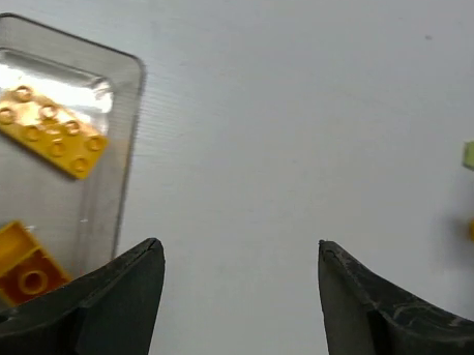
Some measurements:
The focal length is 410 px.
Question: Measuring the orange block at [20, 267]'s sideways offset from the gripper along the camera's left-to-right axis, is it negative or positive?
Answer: negative

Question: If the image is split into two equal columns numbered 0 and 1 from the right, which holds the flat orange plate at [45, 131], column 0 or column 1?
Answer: column 1

